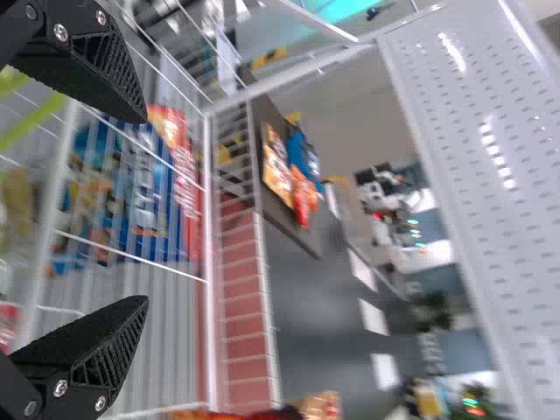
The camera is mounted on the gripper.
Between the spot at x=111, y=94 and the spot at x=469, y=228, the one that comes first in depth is the spot at x=111, y=94.
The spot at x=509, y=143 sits 41.1 centimeters from the camera.
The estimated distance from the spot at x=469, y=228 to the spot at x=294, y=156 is 134.1 centimeters.
